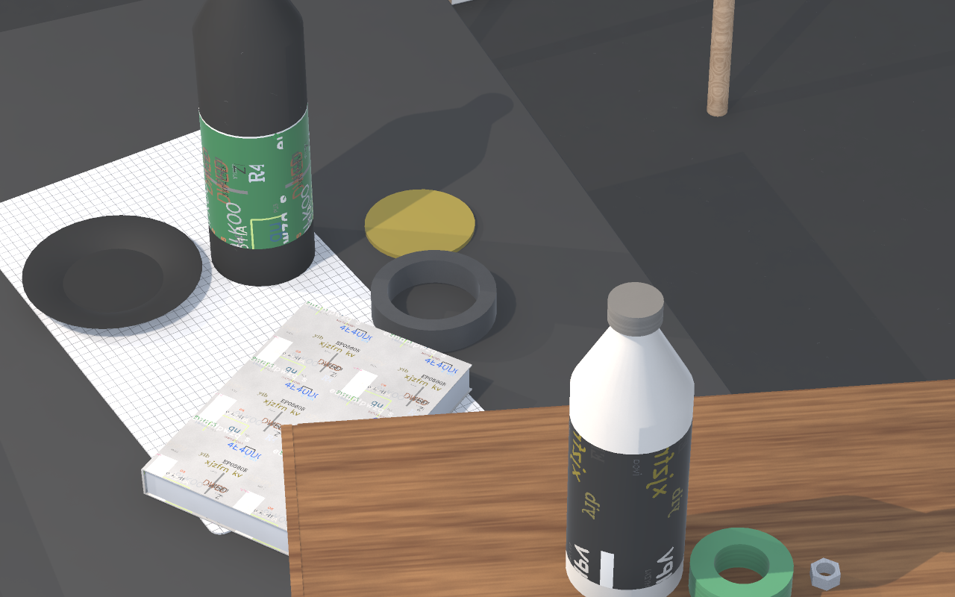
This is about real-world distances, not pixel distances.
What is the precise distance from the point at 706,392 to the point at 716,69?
1.54m

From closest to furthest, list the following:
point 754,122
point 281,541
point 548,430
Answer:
1. point 548,430
2. point 281,541
3. point 754,122

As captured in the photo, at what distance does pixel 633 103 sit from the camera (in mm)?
3777

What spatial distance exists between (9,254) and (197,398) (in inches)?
9.90

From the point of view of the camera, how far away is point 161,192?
7.931ft

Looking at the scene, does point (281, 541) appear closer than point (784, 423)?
No

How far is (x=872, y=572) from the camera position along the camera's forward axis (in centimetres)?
161.2

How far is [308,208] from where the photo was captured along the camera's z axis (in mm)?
2303

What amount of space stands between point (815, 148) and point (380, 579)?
2181mm

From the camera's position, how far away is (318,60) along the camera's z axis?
2.57 metres

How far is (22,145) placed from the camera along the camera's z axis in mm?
2473

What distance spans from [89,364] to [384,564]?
2.248ft

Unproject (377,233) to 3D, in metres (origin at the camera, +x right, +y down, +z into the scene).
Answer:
(-0.085, -0.056, 2.369)

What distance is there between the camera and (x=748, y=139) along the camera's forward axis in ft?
12.19

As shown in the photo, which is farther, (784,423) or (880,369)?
(880,369)

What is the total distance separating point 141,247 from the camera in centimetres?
234.9

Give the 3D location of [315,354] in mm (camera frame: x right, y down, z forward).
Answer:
(-129, 44, 2212)
